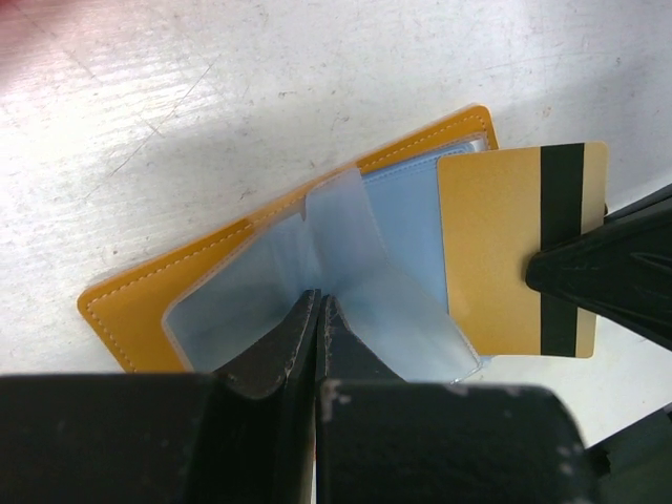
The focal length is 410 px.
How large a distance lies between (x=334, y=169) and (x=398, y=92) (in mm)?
36

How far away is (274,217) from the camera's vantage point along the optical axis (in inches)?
5.64

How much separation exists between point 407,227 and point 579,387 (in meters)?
0.148

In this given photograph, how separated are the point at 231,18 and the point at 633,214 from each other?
136 millimetres

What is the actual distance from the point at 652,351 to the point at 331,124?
0.230m

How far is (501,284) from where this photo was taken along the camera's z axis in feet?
0.517

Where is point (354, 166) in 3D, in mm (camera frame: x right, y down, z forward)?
(7, -33, 149)

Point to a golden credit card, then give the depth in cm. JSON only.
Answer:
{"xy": [488, 242], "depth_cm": 15.3}

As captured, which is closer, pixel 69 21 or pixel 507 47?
pixel 69 21

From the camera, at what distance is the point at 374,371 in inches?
3.19

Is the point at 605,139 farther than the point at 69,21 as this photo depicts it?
Yes

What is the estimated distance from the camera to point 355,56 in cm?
14.0

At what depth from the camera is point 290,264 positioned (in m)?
0.148

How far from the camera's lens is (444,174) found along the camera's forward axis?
0.151m

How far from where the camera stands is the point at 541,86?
0.168 m

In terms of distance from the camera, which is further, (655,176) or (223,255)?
(655,176)

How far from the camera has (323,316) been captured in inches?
4.66

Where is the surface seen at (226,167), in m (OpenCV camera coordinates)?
(-0.035, -0.029, 0.134)
